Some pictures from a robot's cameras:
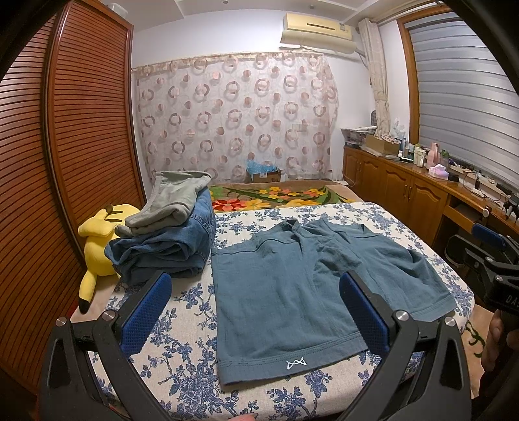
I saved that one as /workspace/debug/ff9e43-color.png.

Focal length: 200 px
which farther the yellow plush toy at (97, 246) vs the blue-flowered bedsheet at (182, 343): the yellow plush toy
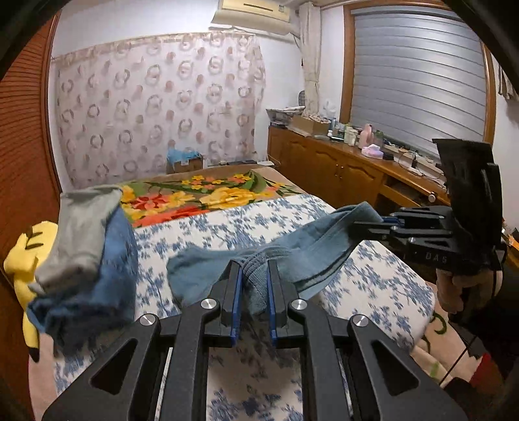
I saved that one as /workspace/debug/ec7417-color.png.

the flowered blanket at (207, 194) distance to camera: 43.9 in
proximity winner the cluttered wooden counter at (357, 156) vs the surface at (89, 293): the surface at (89, 293)
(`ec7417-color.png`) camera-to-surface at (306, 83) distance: 69.5 in
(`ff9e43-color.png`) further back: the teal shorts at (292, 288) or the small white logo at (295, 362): the teal shorts
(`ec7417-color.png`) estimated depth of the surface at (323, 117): 70.5 in
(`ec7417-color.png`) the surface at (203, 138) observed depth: 74.4 in
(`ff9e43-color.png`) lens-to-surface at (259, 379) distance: 6.2 in
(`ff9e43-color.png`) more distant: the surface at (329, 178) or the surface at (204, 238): the surface at (329, 178)
